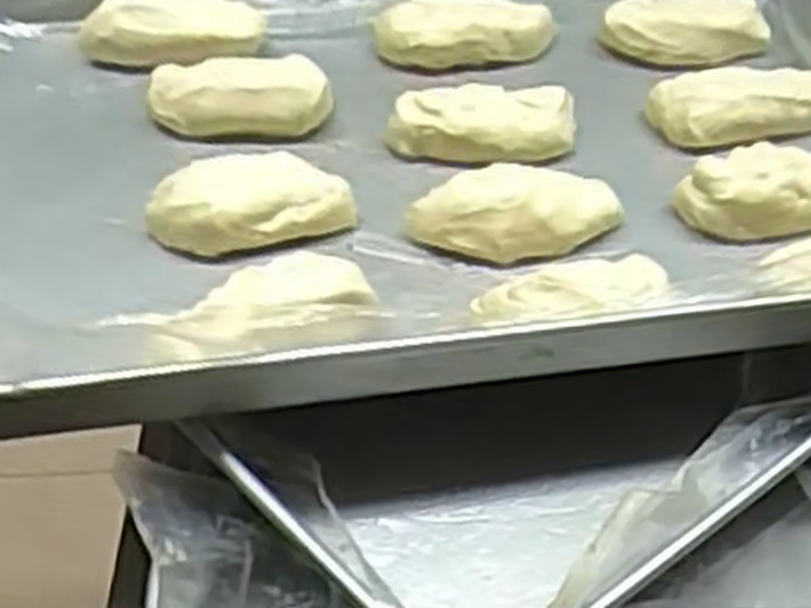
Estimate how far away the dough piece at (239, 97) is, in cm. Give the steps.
Opposite edges: (146, 101), (332, 94)
True span ≈ 10.9 cm
Apparent span = √((332 - 146)² + (101 - 94)²) = 186 px
Focal length ≈ 1190 px
Depth = focal length × true span / apparent span = 1190 × 10.9 / 186 = 69.7 cm
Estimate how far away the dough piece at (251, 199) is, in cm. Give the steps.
Opposite edges: (145, 227), (349, 186)
True span ≈ 10.9 cm
Apparent span = √((349 - 145)² + (227 - 186)²) = 208 px
Depth = focal length × true span / apparent span = 1190 × 10.9 / 208 = 62.4 cm
